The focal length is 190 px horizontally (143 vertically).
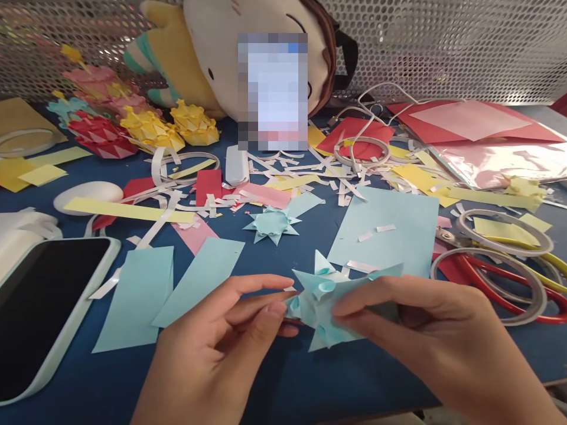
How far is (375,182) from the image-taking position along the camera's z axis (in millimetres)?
259

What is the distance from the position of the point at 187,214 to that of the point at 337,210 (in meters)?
0.186

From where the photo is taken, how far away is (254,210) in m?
0.242

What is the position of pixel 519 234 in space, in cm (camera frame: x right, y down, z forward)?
(29.4, 3.6, 19.3)

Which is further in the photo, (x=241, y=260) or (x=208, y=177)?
(x=208, y=177)

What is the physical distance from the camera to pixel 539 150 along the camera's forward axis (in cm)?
26.1

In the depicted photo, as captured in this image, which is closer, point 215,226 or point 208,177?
point 215,226

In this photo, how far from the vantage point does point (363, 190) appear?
24.9 centimetres

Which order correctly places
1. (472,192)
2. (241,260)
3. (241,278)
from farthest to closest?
(472,192) > (241,260) > (241,278)

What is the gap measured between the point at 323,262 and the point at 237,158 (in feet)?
0.735

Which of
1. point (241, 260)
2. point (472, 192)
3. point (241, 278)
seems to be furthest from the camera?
point (472, 192)

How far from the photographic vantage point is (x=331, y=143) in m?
0.322

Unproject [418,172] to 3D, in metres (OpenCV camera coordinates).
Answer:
(0.210, -0.082, 0.263)

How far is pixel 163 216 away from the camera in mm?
237

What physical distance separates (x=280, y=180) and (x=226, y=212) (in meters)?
0.094

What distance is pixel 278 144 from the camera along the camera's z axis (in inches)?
10.98

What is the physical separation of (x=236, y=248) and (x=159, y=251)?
79 millimetres

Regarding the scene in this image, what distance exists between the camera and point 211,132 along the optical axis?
1.030ft

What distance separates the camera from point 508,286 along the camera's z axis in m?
0.160

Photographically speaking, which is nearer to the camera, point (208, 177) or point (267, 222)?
point (267, 222)

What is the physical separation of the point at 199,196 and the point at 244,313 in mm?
195

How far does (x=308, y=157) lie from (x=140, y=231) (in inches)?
10.06

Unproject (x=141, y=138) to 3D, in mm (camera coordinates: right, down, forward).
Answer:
(-192, -135, 284)
